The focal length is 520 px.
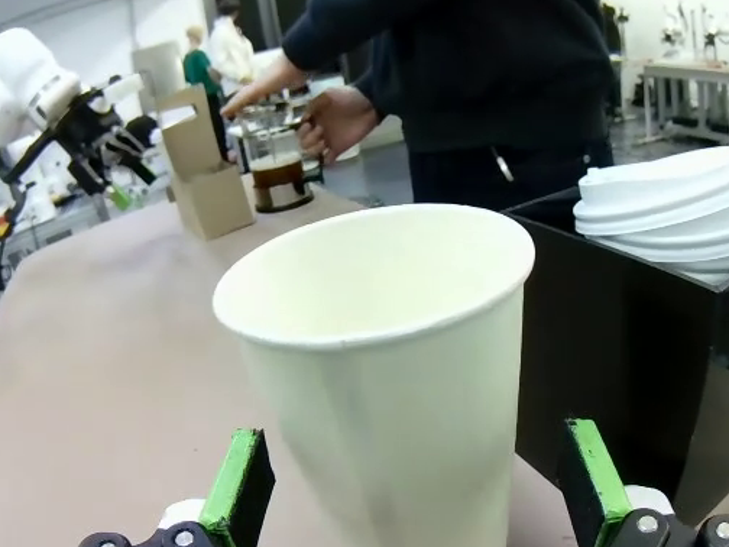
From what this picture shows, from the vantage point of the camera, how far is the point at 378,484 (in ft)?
0.42

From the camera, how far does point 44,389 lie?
1.467ft

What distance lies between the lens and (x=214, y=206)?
2.489 feet

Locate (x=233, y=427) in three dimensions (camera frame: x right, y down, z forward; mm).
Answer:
(-92, 106, 350)

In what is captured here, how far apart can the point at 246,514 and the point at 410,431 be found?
4.3 centimetres

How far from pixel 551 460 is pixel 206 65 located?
478.8 cm

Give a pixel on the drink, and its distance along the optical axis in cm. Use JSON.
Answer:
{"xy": [282, 188], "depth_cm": 82.7}

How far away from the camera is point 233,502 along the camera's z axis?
0.10m

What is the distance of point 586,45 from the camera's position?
1.817 ft

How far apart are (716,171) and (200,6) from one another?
6.62 m

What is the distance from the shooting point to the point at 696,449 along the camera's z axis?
16.0cm

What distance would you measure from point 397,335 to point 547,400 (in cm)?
16.1

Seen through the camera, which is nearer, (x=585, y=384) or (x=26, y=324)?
(x=585, y=384)

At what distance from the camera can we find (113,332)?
1.762 feet

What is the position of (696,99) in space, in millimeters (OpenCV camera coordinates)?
(3332, -1836, 4408)

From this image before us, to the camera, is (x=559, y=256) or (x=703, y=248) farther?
(x=559, y=256)

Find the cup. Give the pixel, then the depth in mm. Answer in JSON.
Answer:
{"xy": [394, 408], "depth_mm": 116}

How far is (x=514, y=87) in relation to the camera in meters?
0.57

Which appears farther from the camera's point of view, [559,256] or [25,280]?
[25,280]
